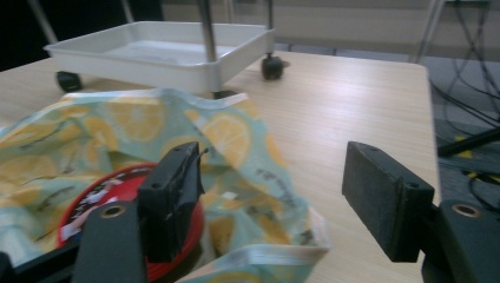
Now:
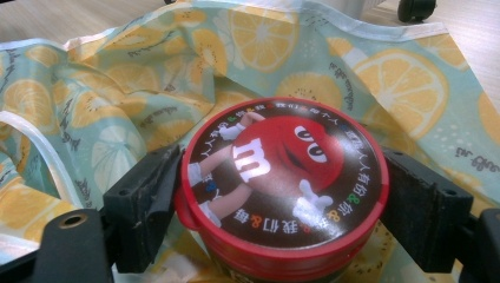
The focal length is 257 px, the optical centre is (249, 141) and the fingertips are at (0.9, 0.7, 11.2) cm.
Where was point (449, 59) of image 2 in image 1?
[250, 115]
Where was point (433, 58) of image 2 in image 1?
[242, 115]
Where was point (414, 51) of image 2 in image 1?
[232, 112]
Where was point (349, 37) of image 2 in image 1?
[196, 108]
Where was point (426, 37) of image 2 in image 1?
[236, 103]
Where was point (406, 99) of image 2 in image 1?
[230, 145]
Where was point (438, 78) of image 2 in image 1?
[245, 128]
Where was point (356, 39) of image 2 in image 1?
[200, 110]
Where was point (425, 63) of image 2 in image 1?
[238, 119]
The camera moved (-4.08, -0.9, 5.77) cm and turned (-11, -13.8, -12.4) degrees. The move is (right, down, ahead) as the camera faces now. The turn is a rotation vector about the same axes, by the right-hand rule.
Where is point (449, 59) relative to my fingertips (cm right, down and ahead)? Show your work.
Same point in image 1: (250, 115)
Lens distortion: small
Corrected for the turn = (250, 115) rotated by (11, 13.8, 12.4) degrees = (326, 70)
Parallax in x = 326 - 449 = -123 px
Pixels from centre = 326 - 249 = 77 px
Depth = (focal length * move right - pixels from centre * move ahead) / parallax = (257 * (-4.08) - 77 * 5.77) / (-123) = (-1048.56 - 444.29) / (-123) = -1492.85 / (-123) = 12.1 cm
Right of the camera = (x - centre x) * depth / focal length = (449 - 249) * 12.1 / 257 = 9.4 cm
Down from the camera = (y - centre y) * depth / focal length = (59 - 141) * 12.1 / 257 = -3.9 cm
Offset = (right, down, depth) - fingertips = (9.4, -3.9, 12.1) - (0.9, 0.7, 11.2) = (8.5, -4.6, 0.9) cm
Between the fingers? no
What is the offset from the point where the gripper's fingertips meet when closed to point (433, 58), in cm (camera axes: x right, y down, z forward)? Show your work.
Same point in image 1: (242, 115)
Lens distortion: small
Corrected for the turn = (242, 115) rotated by (11, 13.8, 12.4) degrees = (317, 68)
Parallax in x = 317 - 433 = -116 px
Pixels from centre = 317 - 249 = 68 px
Depth = (focal length * move right - pixels from centre * move ahead) / parallax = (257 * (-4.08) - 68 * 5.77) / (-116) = (-1048.56 - 392.36) / (-116) = -1440.92 / (-116) = 12.4 cm
Right of the camera = (x - centre x) * depth / focal length = (433 - 249) * 12.4 / 257 = 8.9 cm
Down from the camera = (y - centre y) * depth / focal length = (58 - 141) * 12.4 / 257 = -4.0 cm
Offset = (right, down, depth) - fingertips = (8.9, -4.0, 12.4) - (0.9, 0.7, 11.2) = (8.0, -4.7, 1.2) cm
Between the fingers? no
